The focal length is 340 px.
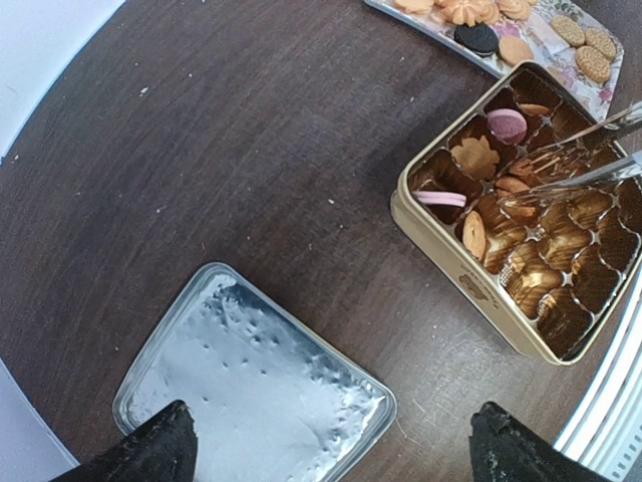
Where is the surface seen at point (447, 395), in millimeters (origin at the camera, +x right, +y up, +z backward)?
(92, -113, -238)

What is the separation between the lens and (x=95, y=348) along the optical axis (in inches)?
10.08

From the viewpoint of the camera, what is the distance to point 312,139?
27.4 centimetres

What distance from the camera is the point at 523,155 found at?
227mm

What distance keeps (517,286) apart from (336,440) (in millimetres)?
186

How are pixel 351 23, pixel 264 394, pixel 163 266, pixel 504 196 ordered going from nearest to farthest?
pixel 504 196 < pixel 264 394 < pixel 163 266 < pixel 351 23

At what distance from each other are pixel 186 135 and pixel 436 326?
0.273 meters

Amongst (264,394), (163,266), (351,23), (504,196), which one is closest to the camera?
(504,196)

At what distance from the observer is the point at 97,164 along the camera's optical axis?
28.3cm

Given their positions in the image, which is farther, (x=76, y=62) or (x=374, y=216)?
(x=76, y=62)

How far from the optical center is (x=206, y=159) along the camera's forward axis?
0.906 feet

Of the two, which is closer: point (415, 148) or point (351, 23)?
point (415, 148)

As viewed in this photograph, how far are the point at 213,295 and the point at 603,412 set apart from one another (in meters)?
0.374

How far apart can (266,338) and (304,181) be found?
0.128 metres

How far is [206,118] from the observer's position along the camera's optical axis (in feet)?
0.927

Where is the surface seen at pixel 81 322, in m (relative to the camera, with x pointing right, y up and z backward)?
(-0.239, -0.069, -0.260)

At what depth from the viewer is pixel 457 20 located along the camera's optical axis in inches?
10.52

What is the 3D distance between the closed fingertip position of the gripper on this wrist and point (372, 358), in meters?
0.159

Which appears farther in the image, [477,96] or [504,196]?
[477,96]

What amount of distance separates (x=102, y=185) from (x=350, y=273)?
0.256 metres

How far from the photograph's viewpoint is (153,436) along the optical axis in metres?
0.069

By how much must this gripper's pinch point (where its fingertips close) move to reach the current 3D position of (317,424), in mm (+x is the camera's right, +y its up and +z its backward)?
(-11, -80, -145)

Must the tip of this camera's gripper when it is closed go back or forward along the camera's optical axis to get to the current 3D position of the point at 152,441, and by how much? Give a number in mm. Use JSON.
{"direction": "back", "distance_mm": 25}

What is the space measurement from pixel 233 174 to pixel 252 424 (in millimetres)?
206

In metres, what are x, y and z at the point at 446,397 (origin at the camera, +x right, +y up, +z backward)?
(0.092, -0.115, -0.238)

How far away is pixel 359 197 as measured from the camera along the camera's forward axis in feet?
0.867

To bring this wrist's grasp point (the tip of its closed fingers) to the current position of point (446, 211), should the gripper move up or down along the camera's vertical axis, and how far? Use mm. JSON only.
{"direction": "up", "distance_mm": 80}
